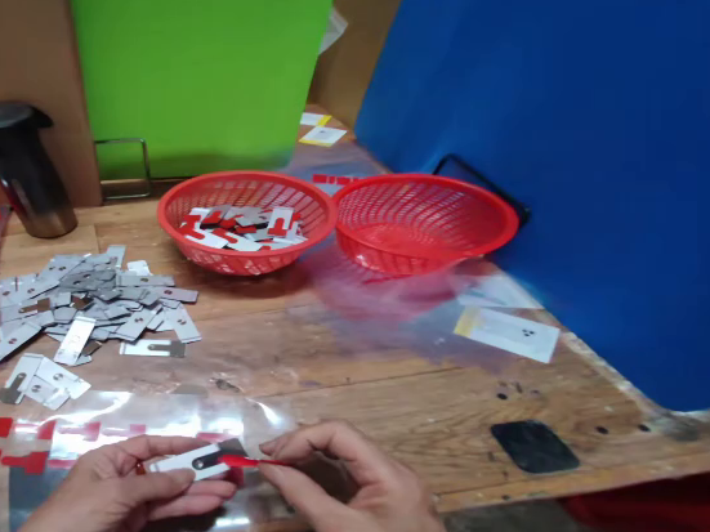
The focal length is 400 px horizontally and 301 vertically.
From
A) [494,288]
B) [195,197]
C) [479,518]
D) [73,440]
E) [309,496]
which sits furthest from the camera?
[479,518]

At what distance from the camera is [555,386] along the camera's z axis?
456 mm

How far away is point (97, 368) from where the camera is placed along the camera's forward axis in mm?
313

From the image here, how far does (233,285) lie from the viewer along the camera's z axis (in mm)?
446

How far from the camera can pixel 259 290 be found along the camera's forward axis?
453mm

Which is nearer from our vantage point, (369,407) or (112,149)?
(369,407)

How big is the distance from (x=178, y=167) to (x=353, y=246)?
29.1cm

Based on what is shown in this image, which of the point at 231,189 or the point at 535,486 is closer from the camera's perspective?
the point at 535,486

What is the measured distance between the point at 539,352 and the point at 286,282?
242 millimetres

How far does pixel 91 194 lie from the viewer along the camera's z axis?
1.570 ft

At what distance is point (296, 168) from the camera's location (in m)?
0.663

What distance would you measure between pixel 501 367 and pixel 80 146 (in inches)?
21.11

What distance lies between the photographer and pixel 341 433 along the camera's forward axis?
0.743ft

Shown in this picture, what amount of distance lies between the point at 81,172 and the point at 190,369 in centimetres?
36.0

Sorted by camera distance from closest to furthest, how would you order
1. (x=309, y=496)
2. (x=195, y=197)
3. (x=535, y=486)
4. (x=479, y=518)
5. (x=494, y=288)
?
(x=309, y=496)
(x=535, y=486)
(x=195, y=197)
(x=494, y=288)
(x=479, y=518)

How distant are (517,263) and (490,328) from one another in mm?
107

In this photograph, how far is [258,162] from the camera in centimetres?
60.1

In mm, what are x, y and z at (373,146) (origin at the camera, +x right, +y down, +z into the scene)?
(17, -230, 702)

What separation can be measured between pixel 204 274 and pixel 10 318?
225 millimetres

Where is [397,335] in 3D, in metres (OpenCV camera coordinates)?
(0.039, 0.090, 0.453)

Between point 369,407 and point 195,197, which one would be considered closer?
point 369,407

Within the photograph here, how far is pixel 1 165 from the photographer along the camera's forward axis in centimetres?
32.9

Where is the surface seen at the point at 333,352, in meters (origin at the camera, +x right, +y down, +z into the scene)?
(-0.015, 0.108, 0.414)
